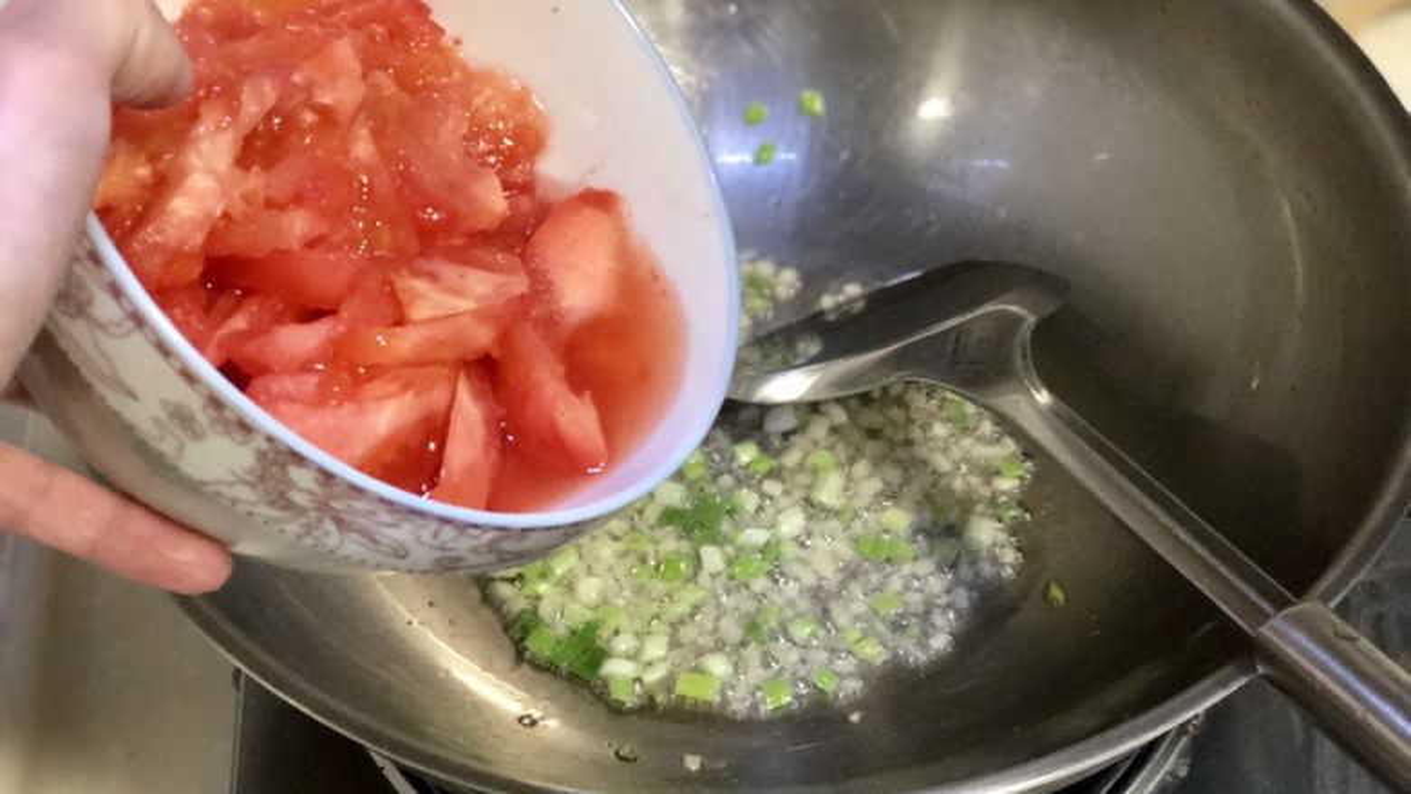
Question: How wide should I open the fingers to get around the chopped tomato at pixel 378,424?
Answer: About 0.02 m.

Question: Estimate how far from the lens the tomato piece at pixel 198,185 is.
Answer: 0.35 m from the camera.

Question: I want to know how far the chopped tomato at pixel 378,424 is from the camera.
Answer: The chopped tomato at pixel 378,424 sits about 0.37 m away.

Question: Estimate the physical length of the tomato piece at pixel 198,185 from the picture.
Answer: close to 0.04 m

Question: The chopped tomato at pixel 378,424 and the tomato piece at pixel 198,185: distance?
Answer: My estimate is 0.05 m.

